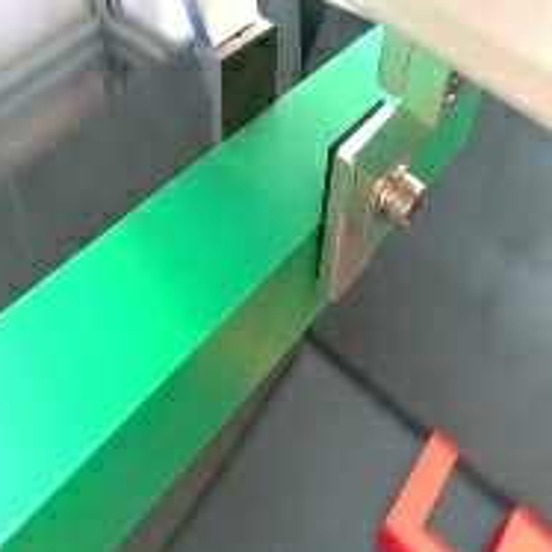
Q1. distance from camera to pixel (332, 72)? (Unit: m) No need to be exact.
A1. The depth is 0.19 m.

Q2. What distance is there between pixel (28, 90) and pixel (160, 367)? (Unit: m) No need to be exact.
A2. Straight line: 0.66 m.

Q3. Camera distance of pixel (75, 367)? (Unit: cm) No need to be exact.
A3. 12 cm.

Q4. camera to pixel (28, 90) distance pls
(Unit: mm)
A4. It's 656 mm away.

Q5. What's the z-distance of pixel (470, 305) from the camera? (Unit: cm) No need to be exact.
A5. Around 35 cm.

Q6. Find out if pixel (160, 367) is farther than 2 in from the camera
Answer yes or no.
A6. yes

